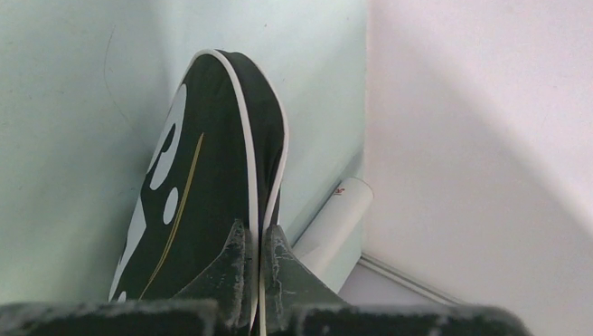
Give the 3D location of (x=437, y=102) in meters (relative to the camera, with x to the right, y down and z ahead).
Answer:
(0.225, -0.103, 0.646)

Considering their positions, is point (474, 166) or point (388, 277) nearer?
point (474, 166)

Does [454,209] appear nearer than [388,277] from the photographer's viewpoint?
Yes

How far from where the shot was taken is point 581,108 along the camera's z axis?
0.535 m

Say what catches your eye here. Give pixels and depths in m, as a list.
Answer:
- bag (206, 175): 0.162 m
- tube (337, 225): 0.653 m

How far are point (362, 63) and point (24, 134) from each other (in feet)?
1.657

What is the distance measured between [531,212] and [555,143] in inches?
6.27

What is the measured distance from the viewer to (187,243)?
0.167m

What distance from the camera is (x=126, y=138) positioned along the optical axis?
292 mm

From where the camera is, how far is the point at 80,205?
0.276 meters

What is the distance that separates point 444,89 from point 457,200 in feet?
0.828

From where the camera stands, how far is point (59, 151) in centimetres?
24.9

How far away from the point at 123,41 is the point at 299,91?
0.847 ft

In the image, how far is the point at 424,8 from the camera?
0.554 meters

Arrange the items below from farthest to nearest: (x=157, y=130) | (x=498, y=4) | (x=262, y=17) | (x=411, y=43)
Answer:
(x=411, y=43) → (x=498, y=4) → (x=262, y=17) → (x=157, y=130)

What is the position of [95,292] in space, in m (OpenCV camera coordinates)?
(-0.172, 0.106, 0.314)

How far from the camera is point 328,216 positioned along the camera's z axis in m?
0.660

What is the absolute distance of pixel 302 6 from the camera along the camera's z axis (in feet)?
1.424
